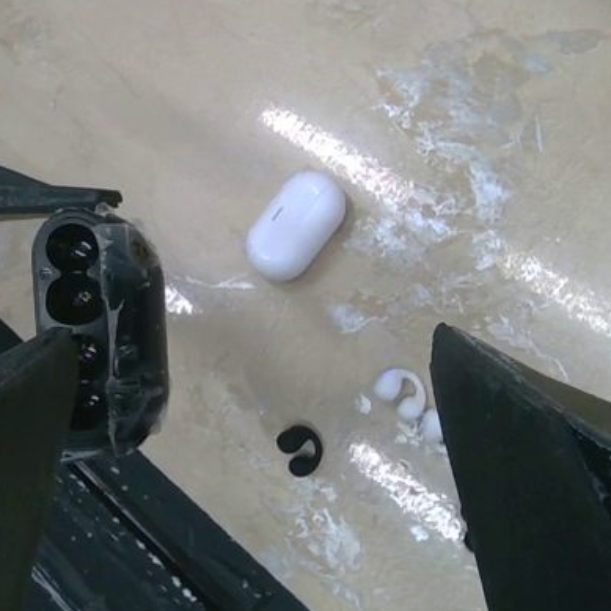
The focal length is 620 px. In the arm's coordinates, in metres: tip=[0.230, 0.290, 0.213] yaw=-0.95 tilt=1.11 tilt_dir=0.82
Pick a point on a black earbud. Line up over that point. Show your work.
Black earbud: pixel (299, 435)
Spot straight below the gripper: (389, 366)
Gap right in the image ≈ -0.050 m
Gap up in the image ≈ -0.037 m
Image right, in the arm's axes = (cos(yaw), sin(yaw)) = (cos(-0.95), sin(-0.95)) = (0.582, -0.813)
Image up, in the arm's axes = (-sin(yaw), cos(yaw)) = (0.813, 0.582)
Move = gap right × image right + gap up × image up = -0.050 × (0.582, -0.813) + (-0.037) × (0.813, 0.582) = (-0.059, 0.019) m
New position = tip + move = (0.230, 0.290) + (-0.059, 0.019) = (0.171, 0.309) m
Length of the move = √((-0.059)² + 0.019²) = 0.062 m
Lined up before the move (within 0.02 m)? 0.062 ≥ 0.02, so no
